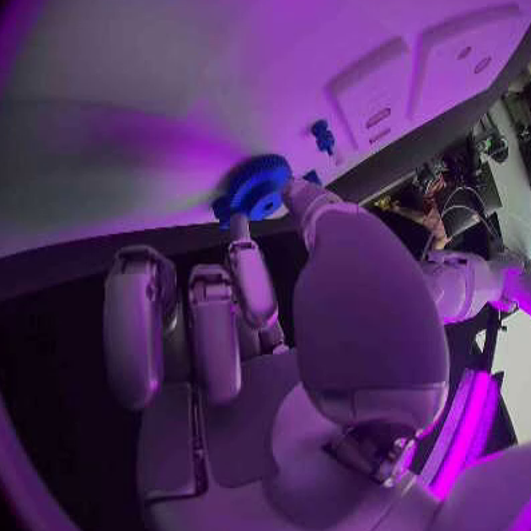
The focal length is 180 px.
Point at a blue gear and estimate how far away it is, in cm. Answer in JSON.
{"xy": [254, 187], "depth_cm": 14.2}
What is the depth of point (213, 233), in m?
0.235
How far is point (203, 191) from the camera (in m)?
0.134
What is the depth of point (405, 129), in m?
0.176
